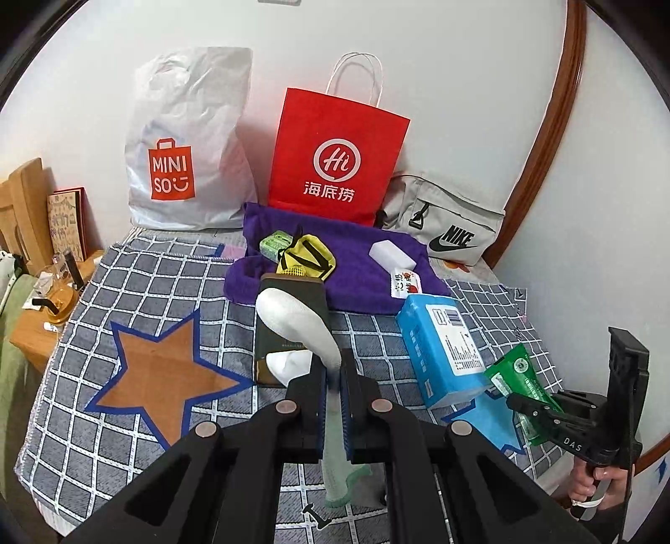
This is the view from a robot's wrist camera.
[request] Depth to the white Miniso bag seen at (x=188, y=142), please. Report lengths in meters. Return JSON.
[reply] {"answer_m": 0.281}
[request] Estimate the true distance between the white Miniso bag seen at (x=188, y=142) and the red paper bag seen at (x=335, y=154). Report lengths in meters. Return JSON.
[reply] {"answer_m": 0.250}
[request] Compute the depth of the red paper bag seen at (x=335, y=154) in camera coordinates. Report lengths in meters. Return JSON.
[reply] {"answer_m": 0.413}
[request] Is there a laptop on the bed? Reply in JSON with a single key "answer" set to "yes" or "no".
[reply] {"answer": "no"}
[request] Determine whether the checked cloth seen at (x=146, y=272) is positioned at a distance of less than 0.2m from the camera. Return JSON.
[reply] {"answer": false}
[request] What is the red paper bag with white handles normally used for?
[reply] It is normally used for carrying shopping.
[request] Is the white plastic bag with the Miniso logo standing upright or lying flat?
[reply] The white plastic bag is standing upright.
